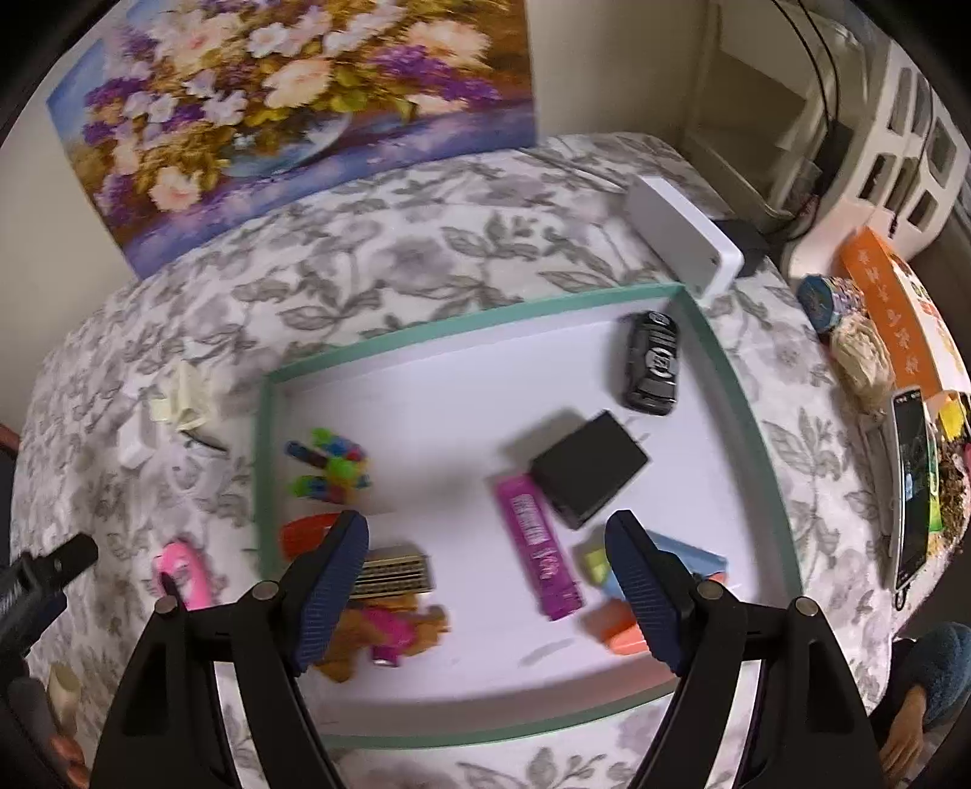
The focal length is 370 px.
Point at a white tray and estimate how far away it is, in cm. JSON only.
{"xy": [722, 371], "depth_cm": 19.9}
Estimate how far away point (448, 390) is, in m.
0.229
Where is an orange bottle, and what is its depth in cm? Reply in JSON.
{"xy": [306, 532], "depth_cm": 18.1}
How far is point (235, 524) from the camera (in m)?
0.208
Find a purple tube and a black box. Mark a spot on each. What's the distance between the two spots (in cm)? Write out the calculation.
Purple tube: pixel (537, 547), depth ≈ 17.9 cm
Black box: pixel (588, 477), depth ≈ 17.4 cm
Offset across the image ≈ 4.4 cm
Depth offset = 17.9 − 17.4 = 0.5 cm
Total distance = √(offset across the image² + depth offset²) = √(4.4² + 0.5²) = 4.4 cm
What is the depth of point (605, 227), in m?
0.281
